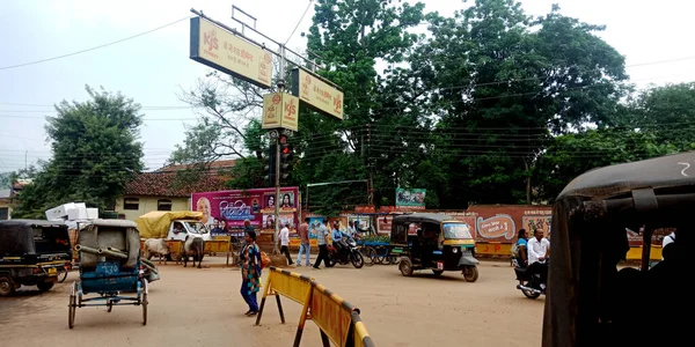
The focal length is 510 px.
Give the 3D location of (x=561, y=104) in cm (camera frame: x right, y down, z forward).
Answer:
(1220, -394, 2931)

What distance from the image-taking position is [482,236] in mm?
23797

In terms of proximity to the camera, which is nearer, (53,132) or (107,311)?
(107,311)

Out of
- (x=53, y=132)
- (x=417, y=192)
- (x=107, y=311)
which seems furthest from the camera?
(x=53, y=132)

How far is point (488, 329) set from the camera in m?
8.05

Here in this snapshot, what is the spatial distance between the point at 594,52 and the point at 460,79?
7.33 m

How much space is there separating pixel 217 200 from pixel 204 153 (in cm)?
417

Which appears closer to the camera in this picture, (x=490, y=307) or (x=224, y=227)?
(x=490, y=307)

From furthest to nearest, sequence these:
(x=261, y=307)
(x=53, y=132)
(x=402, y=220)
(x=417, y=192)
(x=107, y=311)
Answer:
(x=53, y=132) > (x=417, y=192) > (x=402, y=220) > (x=107, y=311) > (x=261, y=307)

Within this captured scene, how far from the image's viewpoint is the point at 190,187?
148ft

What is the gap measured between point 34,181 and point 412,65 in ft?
97.1

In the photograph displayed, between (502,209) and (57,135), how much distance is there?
32561 millimetres

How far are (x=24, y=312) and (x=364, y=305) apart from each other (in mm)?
6765

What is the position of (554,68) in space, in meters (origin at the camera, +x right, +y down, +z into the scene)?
(11.49, -5.82, 28.52)

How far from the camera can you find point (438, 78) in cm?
3125

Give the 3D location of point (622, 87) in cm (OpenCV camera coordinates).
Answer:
(1534, -481, 2862)

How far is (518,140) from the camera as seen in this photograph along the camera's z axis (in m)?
29.3

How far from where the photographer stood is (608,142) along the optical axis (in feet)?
84.5

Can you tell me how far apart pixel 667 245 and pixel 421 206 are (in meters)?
23.1

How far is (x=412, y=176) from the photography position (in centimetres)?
3145

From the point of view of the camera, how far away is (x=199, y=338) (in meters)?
7.58

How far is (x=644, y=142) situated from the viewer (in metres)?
25.4

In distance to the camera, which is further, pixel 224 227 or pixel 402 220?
pixel 224 227
